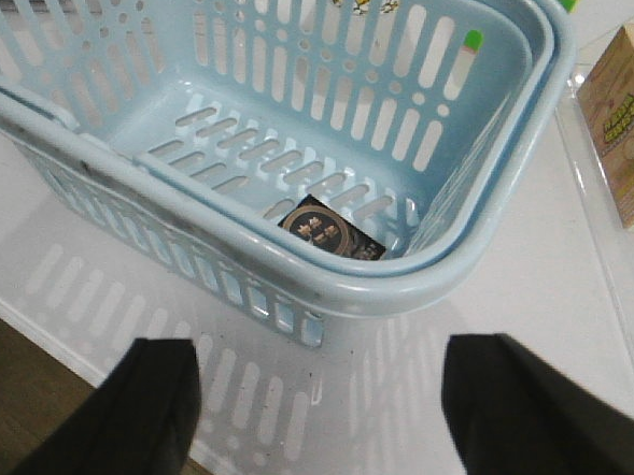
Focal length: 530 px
Depth of the point at (531, 185) from the viewer, in cm?
Answer:
around 46.1 centimeters
What's the range from the camera to the point at (160, 198), in cm?
Answer:
around 20.9 centimeters
Is the camera closer to the point at (78, 465) than to the point at (418, 339)? Write 1 for yes and 0 for no.
Answer:
1
Judging from the image, how far is the point at (411, 382) from the point at (153, 197), in cm?
Answer:
around 23.7 centimeters
